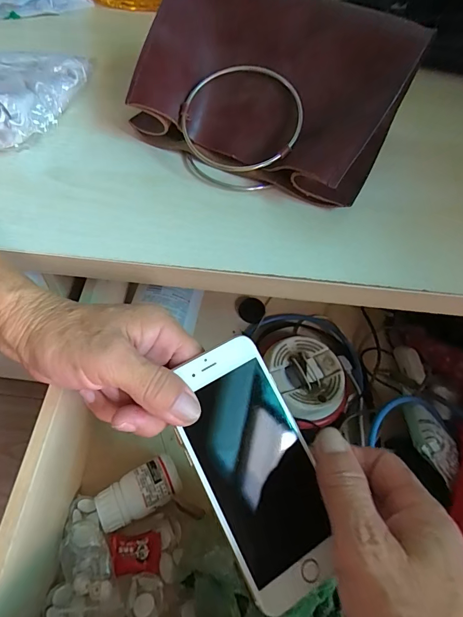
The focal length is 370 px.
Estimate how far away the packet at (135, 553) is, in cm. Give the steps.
Edges: (109, 551), (161, 551)
Physical size ≈ 4.5 cm
Apparent size = 161 - 109 = 52 px
Distance = focal length × physical size / apparent size = 370 × 4.5 / 52 = 32.0 cm
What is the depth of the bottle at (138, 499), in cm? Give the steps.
Edges: (98, 516), (176, 472)
Physical size ≈ 8.3 cm
Apparent size = √((176 - 98)² + (516 - 472)²) = 90 px
Distance = focal length × physical size / apparent size = 370 × 8.3 / 90 = 34.1 cm
